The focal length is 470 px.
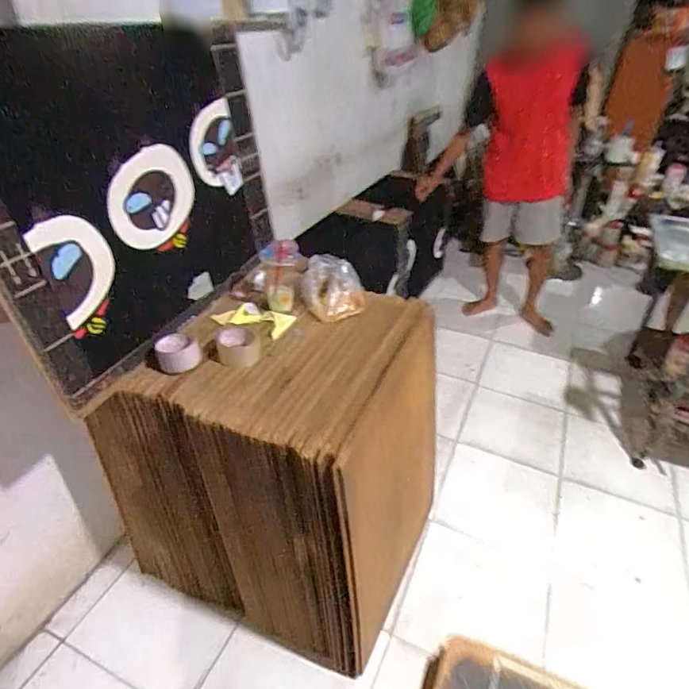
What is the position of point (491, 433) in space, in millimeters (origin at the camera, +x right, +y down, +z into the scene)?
(630, 382, 2025)

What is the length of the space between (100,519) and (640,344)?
2.511 metres

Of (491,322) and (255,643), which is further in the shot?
(491,322)

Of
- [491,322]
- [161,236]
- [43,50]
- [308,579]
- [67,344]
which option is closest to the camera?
[43,50]

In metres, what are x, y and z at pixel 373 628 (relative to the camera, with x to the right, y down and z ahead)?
(0.079, 0.769, 1.283)

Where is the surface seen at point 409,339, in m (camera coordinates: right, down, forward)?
(0.155, -0.012, 1.123)

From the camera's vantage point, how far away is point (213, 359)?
1.019m

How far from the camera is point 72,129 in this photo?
803 mm

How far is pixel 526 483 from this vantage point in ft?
5.990

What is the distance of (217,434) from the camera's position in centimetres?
91.3

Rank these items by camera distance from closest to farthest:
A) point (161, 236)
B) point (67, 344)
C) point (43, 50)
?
point (43, 50) < point (67, 344) < point (161, 236)

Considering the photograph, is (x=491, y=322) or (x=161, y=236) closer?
(x=161, y=236)

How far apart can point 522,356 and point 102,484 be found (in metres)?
2.040

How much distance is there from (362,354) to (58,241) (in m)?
0.620

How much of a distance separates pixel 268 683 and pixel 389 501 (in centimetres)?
58.8

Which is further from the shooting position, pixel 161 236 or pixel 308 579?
pixel 308 579

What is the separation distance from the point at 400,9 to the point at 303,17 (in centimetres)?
91.4

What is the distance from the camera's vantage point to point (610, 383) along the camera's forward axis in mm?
2272

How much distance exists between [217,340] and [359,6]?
1732 millimetres

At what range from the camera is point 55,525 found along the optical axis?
4.162ft

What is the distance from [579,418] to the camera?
2092mm

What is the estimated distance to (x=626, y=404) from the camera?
7.112ft

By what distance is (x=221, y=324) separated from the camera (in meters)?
1.157
